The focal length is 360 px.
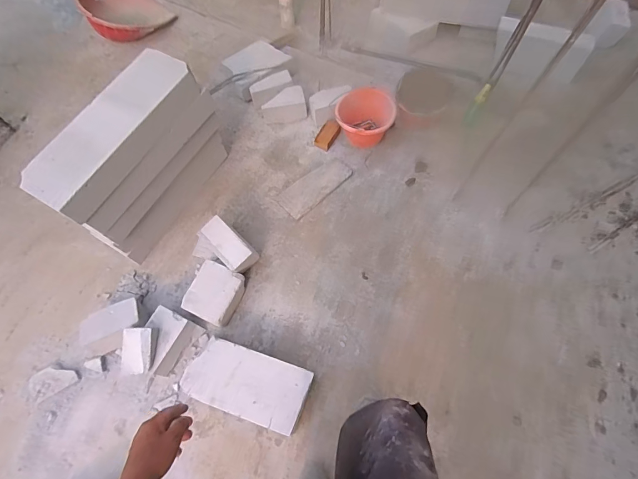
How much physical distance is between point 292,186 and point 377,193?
1.217 feet

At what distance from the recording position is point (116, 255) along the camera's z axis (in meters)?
1.546

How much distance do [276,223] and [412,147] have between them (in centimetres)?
72.0

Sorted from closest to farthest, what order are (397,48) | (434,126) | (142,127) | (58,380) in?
(142,127) → (58,380) → (434,126) → (397,48)

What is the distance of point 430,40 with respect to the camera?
2036 mm

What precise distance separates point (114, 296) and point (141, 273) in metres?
0.129

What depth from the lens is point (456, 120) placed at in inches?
62.82

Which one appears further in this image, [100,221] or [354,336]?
[354,336]

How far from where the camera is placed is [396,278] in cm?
142.1

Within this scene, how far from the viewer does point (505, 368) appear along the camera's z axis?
51.12 inches

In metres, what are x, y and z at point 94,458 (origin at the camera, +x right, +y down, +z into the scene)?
(-0.753, 0.732, 1.221)

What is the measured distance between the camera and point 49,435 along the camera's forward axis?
1.259m

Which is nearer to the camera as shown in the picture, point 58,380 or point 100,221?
point 100,221

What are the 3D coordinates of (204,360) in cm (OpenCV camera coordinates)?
(-38.8, 40.8, 123.1)

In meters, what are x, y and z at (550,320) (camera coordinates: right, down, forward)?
(0.865, 0.304, 1.362)

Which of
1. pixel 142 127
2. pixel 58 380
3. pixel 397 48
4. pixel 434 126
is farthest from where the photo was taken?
pixel 397 48

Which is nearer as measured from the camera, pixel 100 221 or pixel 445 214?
pixel 100 221

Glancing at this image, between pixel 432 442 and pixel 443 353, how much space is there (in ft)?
0.966

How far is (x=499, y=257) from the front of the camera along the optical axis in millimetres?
1450

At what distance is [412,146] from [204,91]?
3.055ft

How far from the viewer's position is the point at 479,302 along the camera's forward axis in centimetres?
138.4

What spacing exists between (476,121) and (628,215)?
2.371ft

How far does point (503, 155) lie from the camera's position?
152.5 cm
